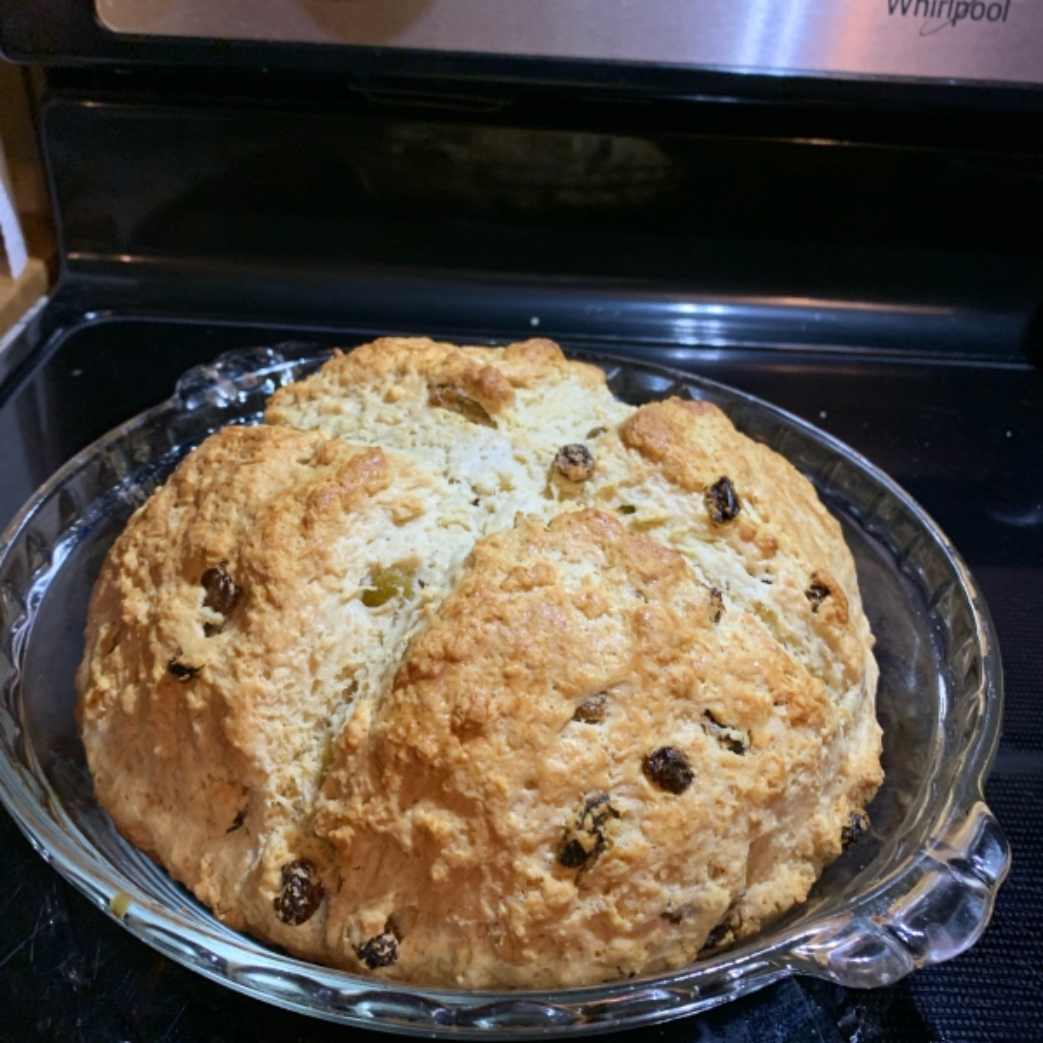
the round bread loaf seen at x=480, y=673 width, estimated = 19 centimeters.
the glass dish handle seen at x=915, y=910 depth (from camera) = 35 centimeters.
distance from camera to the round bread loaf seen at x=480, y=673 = 35 centimeters.
